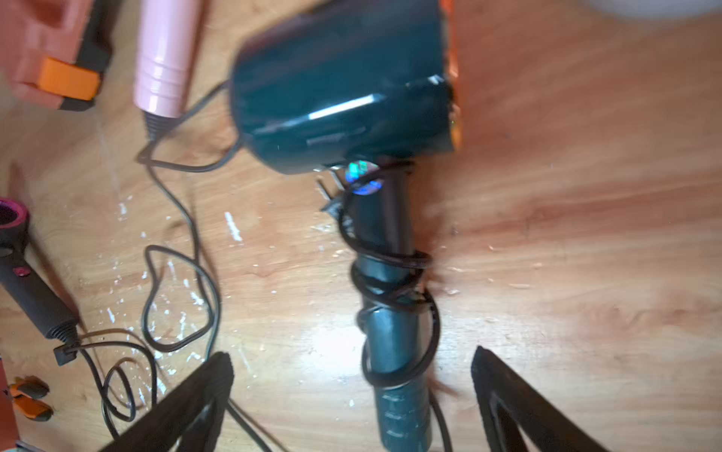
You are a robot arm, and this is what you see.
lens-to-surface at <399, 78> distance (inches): 3.6
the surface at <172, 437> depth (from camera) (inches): 2.6
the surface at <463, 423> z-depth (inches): 6.0
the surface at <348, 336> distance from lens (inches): 7.9
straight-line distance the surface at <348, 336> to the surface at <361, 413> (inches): 2.4
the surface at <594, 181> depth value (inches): 4.4
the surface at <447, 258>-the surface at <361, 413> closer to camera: surface at <447, 258>
